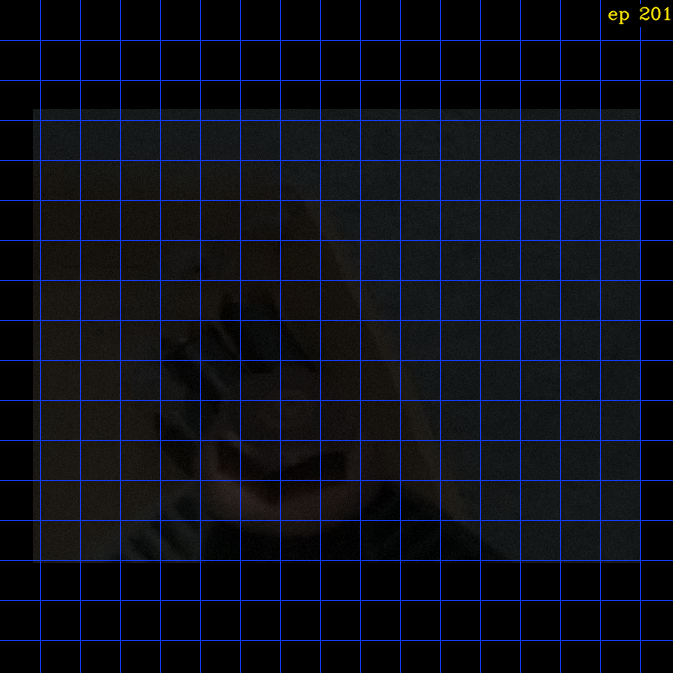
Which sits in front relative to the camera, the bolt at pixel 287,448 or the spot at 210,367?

bolt at pixel 287,448

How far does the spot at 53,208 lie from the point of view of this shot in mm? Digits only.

314

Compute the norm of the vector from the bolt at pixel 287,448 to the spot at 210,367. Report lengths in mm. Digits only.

191

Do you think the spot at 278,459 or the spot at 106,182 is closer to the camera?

spot at 278,459

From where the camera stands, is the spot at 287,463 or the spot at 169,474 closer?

spot at 287,463

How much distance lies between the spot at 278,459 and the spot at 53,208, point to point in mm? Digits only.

227

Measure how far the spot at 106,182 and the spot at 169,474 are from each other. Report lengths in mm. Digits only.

96

